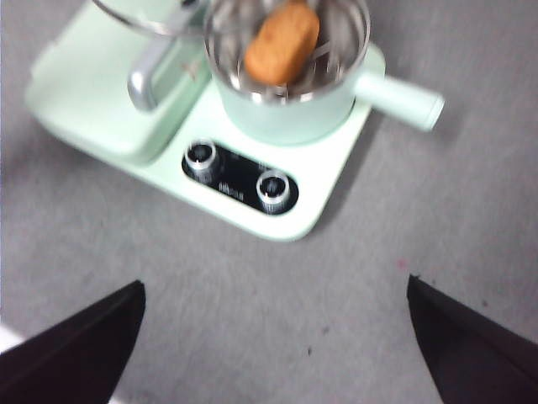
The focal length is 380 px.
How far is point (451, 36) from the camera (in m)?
0.513
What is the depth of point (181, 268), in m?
0.427
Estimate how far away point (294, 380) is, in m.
0.379
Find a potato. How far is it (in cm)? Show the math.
Location: (282, 43)
Endpoints: (260, 28), (308, 59)
Apparent span = √((308 - 260)² + (59 - 28)²) = 57 px
Actual span ≈ 5.5 cm
Depth = focal length · actual span / apparent span = 380 · 5.5 / 57 = 36.7 cm
